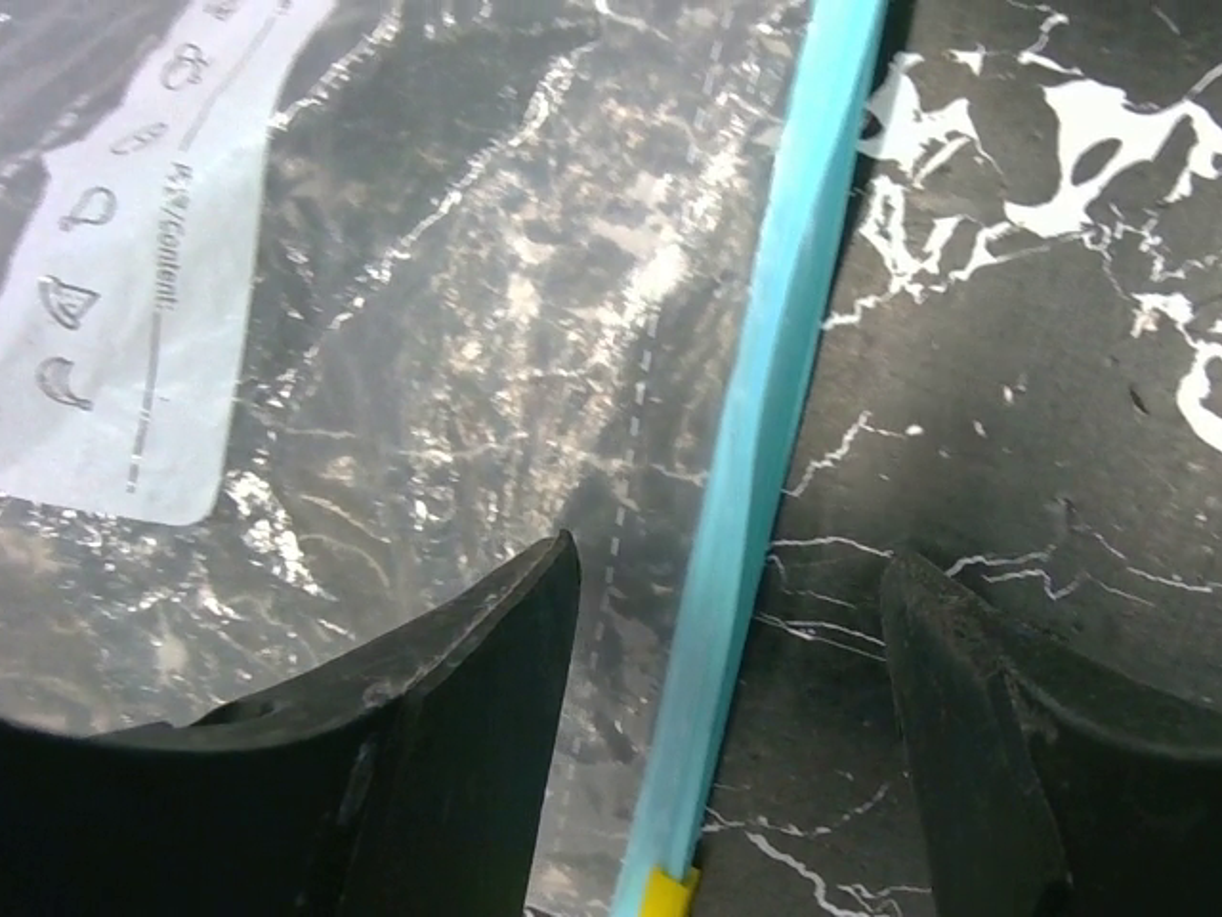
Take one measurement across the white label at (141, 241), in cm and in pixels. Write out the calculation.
Physical span: about 3.9 cm
Endpoints: (33, 215), (253, 268)
Span in the image = sqrt((253 - 33)^2 + (268 - 215)^2) = 226 px
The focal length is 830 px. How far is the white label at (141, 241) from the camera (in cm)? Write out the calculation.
Depth = focal length * physical span / span in the image = 830 * 3.9 / 226 = 14.3 cm
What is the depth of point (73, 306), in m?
0.145
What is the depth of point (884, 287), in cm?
15.2
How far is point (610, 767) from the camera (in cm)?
17.0
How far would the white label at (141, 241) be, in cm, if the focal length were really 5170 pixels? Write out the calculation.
Depth = focal length * physical span / span in the image = 5170 * 3.9 / 226 = 89.2 cm
